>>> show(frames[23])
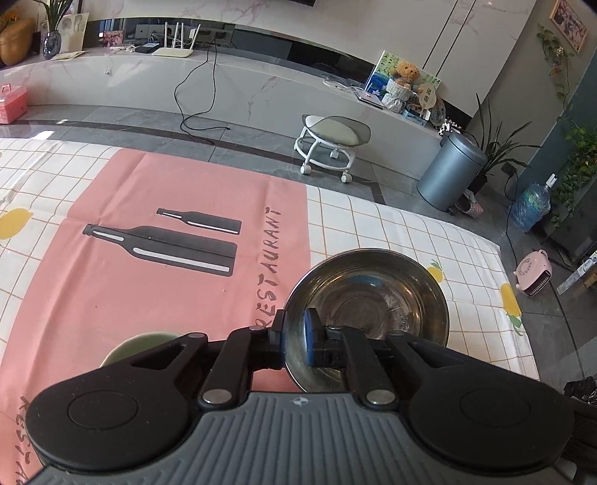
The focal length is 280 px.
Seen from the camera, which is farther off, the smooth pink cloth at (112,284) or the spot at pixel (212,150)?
the spot at pixel (212,150)
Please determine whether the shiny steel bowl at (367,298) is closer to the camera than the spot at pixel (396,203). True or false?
true
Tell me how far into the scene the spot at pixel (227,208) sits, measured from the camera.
0.320 m
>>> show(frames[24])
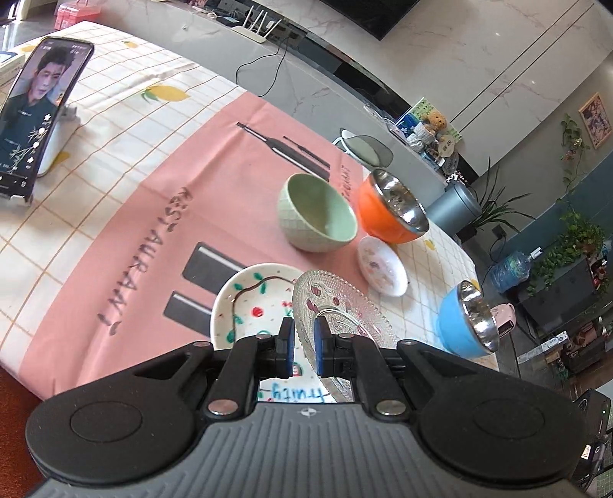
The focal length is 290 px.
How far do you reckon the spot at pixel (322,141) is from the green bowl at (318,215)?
0.263 m
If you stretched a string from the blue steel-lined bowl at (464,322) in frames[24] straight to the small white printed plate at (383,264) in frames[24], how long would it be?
0.144 m
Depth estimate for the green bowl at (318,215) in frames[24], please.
0.347 m
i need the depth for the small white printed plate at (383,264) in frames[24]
0.404 m
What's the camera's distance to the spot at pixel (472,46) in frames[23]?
1.023 m
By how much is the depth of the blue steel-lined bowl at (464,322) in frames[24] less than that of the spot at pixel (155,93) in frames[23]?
0.745 m
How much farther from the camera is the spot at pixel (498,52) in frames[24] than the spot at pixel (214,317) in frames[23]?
0.862 m
